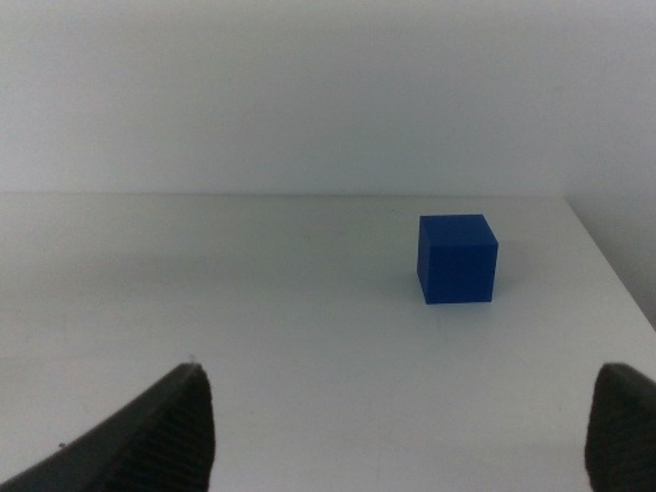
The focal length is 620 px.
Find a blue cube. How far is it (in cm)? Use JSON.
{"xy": [458, 257], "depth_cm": 45.2}
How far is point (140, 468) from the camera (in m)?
0.085
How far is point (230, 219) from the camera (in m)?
0.595
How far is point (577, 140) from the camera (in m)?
0.631
